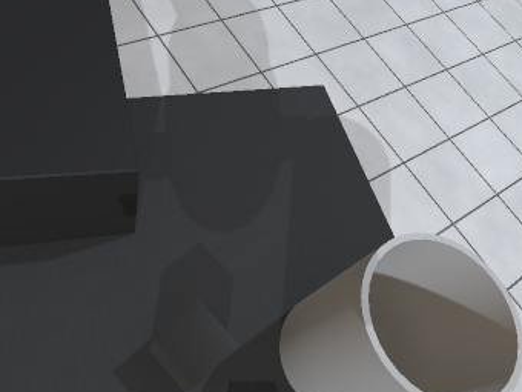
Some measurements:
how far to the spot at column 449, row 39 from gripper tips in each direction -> 20.1 cm to the right, then 17.0 cm up, then 30.2 cm forward
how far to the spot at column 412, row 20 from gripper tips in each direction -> 16.5 cm to the right, then 18.6 cm up, then 30.4 cm forward
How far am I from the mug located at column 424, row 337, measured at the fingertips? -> 12.3 cm
